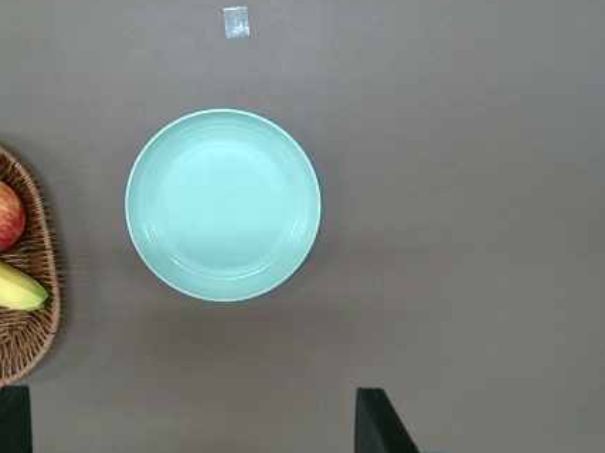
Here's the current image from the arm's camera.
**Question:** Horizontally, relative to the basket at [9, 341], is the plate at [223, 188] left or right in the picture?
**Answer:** right

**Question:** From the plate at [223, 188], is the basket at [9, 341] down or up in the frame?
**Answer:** down

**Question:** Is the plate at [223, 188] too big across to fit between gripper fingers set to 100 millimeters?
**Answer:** yes

